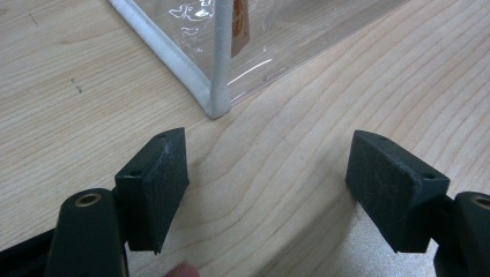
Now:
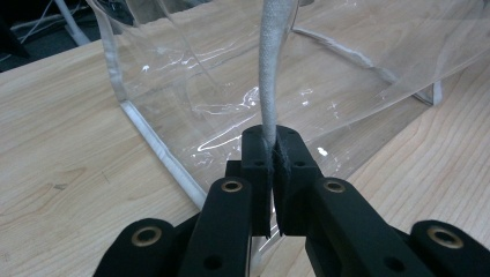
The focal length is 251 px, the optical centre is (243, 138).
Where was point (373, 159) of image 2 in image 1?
[395, 12]
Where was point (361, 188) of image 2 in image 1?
[376, 40]
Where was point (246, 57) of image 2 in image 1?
out of view
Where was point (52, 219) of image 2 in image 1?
out of view
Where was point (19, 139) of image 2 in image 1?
out of view
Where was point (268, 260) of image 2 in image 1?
[244, 109]
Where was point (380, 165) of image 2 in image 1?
[404, 18]
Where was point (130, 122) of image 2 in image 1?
out of view
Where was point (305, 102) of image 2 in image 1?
out of view
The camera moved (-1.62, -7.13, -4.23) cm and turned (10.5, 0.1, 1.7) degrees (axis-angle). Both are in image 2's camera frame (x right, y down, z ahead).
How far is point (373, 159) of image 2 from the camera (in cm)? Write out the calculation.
Same point in image 1: (395, 12)
Lens distortion: small
With the camera's turn undone = (395, 12) rotated by (-10.5, -0.1, -1.7) degrees = (381, 61)
Parallax in y = 61 − 159 = -98 px
Pixels from centre = 61 − 138 = -77 px
Depth = (focal length × move down − pixels from centre × move ahead) / parallax = (251 × (-7.13) − (-77) × (-4.23)) / (-98) = (-1789.63 − 325.71) / (-98) = -2115.34 / (-98) = 21.6 cm
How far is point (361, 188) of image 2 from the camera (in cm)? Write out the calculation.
Same point in image 1: (376, 40)
Lens distortion: small
With the camera's turn undone = (376, 40) rotated by (-10.5, -0.1, -1.7) degrees = (366, 86)
Parallax in y = 86 − 188 = -102 px
Pixels from centre = 86 − 138 = -52 px
Depth = (focal length × move down − pixels from centre × move ahead) / parallax = (251 × (-7.13) − (-52) × (-4.23)) / (-102) = (-1789.63 − 219.96) / (-102) = -2009.59 / (-102) = 19.7 cm
